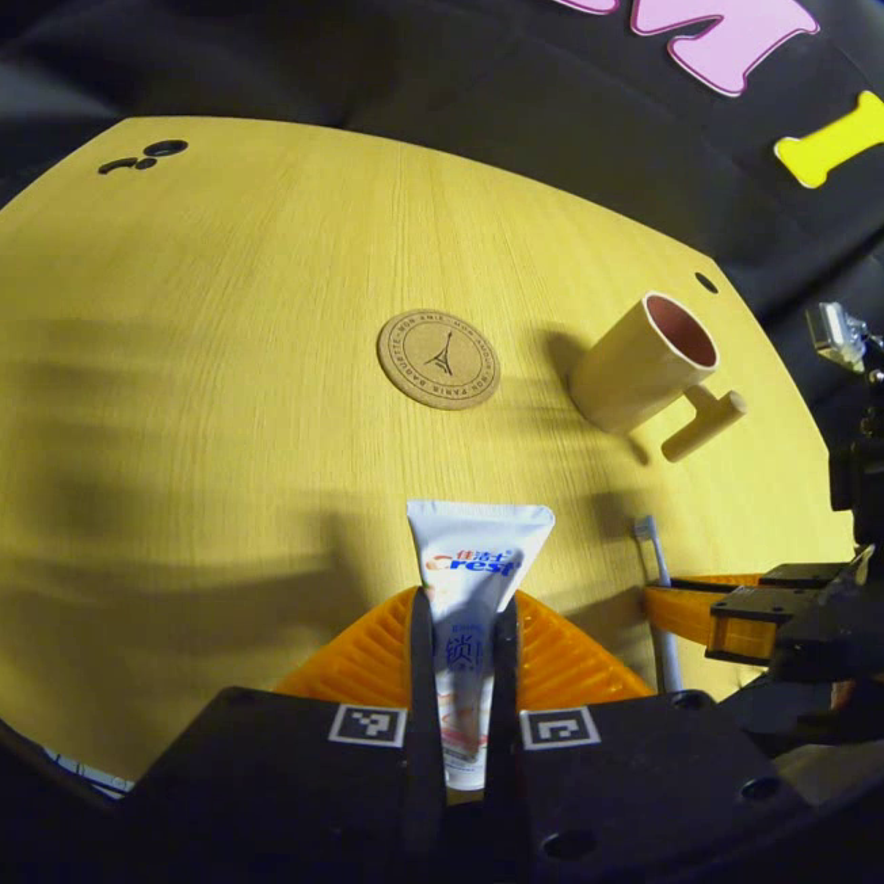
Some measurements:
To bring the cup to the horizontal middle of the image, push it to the left.
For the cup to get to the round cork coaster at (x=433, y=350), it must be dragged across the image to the left.
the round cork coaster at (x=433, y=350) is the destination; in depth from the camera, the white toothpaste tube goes farther
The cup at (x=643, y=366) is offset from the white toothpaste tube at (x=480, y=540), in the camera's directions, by 12 centimetres right, 8 centimetres up and 16 centimetres forward.
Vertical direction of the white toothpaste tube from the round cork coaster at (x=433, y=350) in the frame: down
